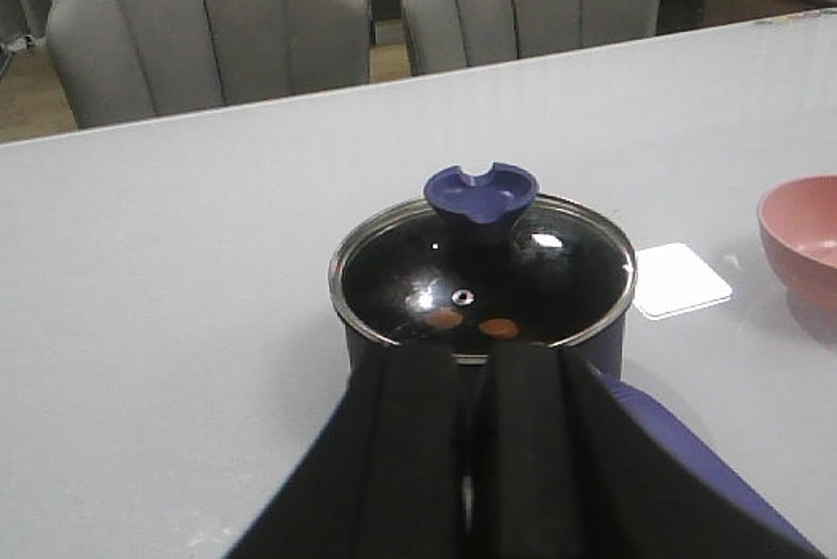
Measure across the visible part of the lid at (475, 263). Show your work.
Physical size ≈ 17.0 cm
Edge pixels: (331, 292), (623, 234)
Size in the image = √((623 − 331)² + (292 − 234)²) = 298 px
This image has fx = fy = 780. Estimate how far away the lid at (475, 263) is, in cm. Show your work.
Depth = focal length × physical size / size in the image = 780 × 17.0 / 298 = 44.5 cm
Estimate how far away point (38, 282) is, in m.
0.60
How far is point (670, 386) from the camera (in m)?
0.47
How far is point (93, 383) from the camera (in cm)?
49.7
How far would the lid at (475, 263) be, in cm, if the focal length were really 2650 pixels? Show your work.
Depth = focal length × physical size / size in the image = 2650 × 17.0 / 298 = 151.2 cm
